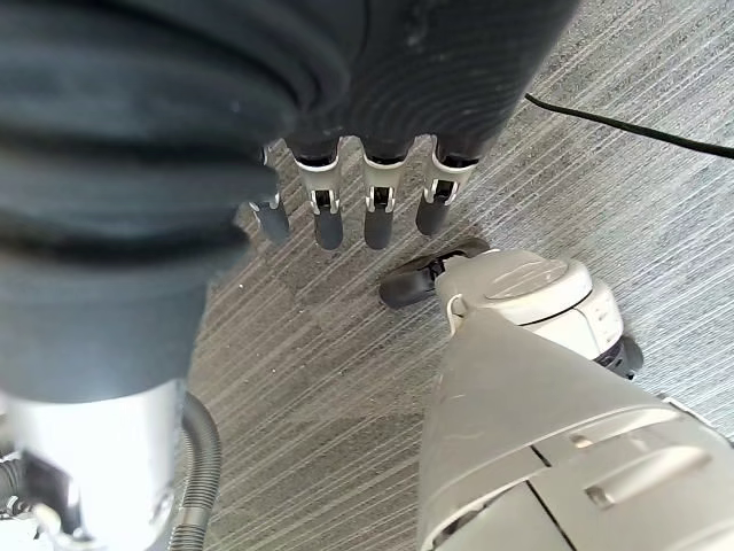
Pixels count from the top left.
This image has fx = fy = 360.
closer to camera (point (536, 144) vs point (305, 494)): point (536, 144)
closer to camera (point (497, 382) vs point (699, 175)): point (497, 382)
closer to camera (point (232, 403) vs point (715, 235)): point (715, 235)
